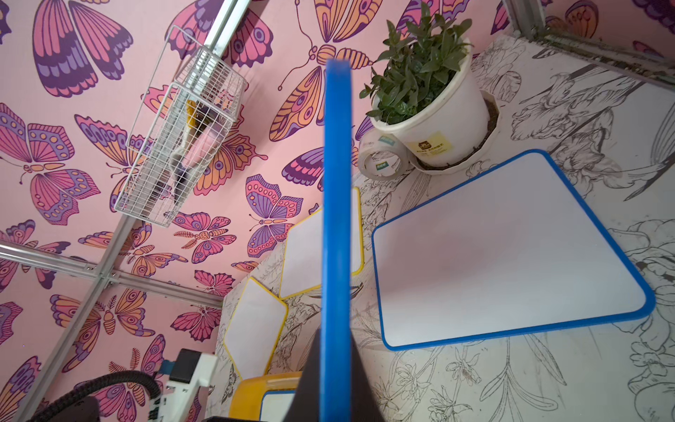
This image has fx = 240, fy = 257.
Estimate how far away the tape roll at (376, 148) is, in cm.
47.0
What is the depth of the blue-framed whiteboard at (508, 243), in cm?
30.9
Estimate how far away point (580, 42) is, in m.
0.388
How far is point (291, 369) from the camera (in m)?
0.515
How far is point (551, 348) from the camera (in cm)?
24.9
